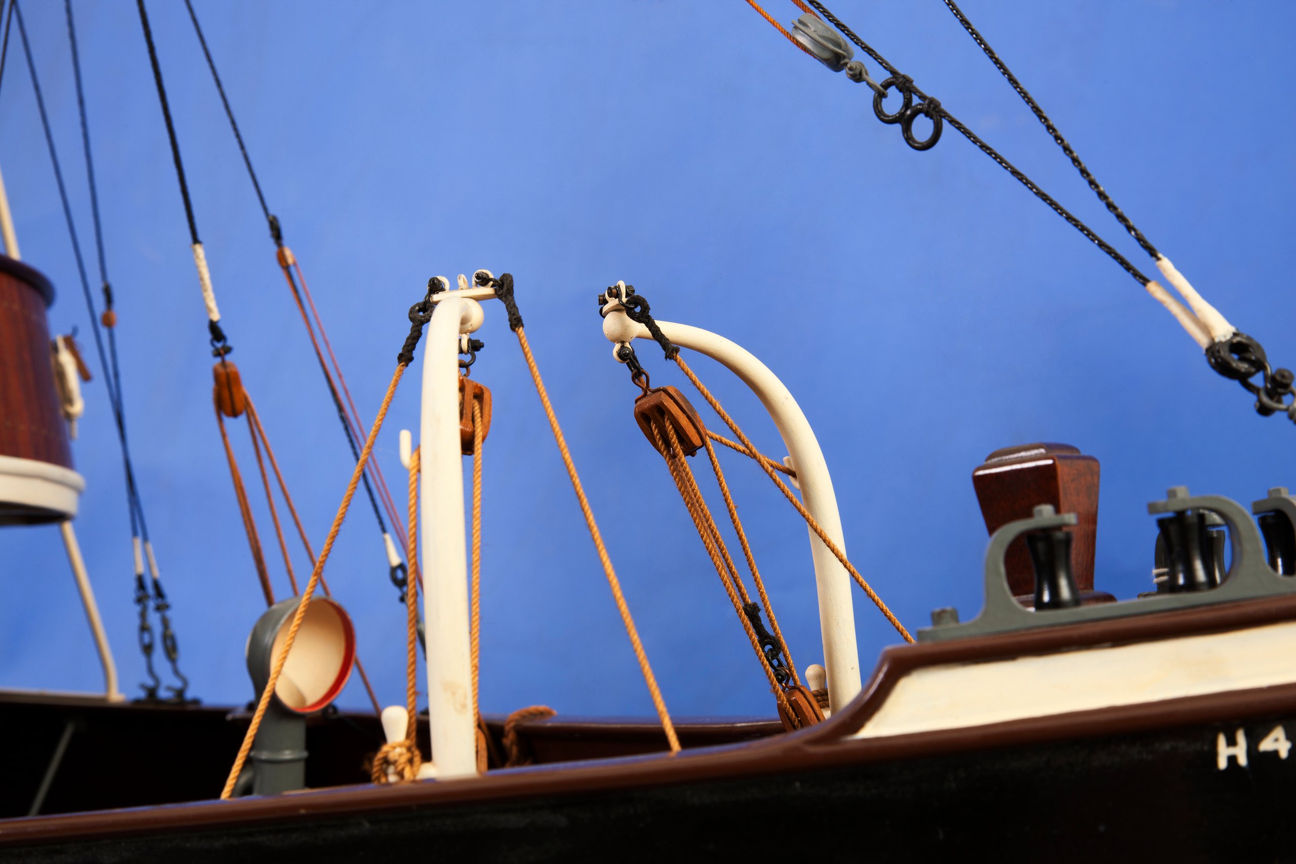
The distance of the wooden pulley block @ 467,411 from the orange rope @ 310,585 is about three centimetres.
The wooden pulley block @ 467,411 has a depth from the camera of twenty-four centimetres.
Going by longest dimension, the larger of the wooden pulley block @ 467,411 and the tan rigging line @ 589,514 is the tan rigging line.
